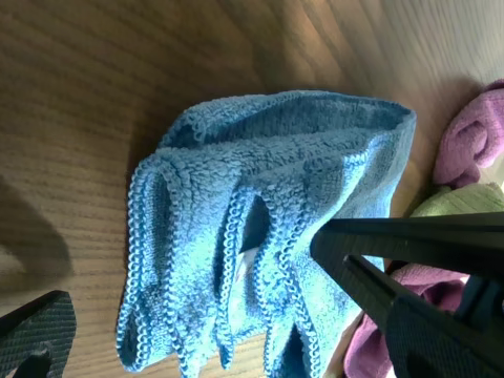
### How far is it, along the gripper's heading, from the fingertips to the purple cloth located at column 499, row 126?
Approx. 0.259 metres

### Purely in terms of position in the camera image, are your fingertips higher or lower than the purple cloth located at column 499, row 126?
Lower

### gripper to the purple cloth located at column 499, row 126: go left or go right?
Right

